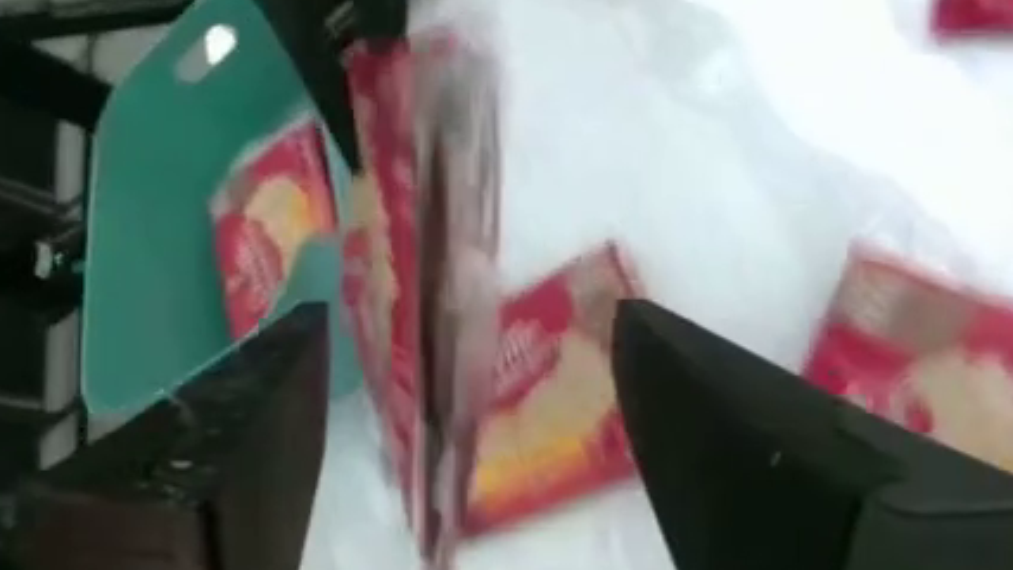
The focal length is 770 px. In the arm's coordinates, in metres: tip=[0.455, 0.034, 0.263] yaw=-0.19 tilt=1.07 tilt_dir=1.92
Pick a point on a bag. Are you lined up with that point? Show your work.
Bag: pixel (428, 290)
Spot straight below the gripper: (909, 496)
Offset right in the image ~ -0.035 m
Offset up in the image ~ 0.025 m
Image right, in the arm's axes = (cos(yaw), sin(yaw)) = (cos(-0.19), sin(-0.19)) = (0.982, -0.189)
Image up, in the arm's axes = (-sin(yaw), cos(yaw)) = (0.189, 0.982)
Move = offset right * image right + offset up * image up = -0.035 * (0.982, -0.189) + 0.025 * (0.189, 0.982) = (-0.030, 0.031) m
Target = tip + move = (0.455, 0.034) + (-0.030, 0.031) = (0.425, 0.065) m
Length of the move = sqrt((-0.030)**2 + 0.031**2) = 0.043 m
Lined up (within 0.02 m)? 0.043 >= 0.02, so no
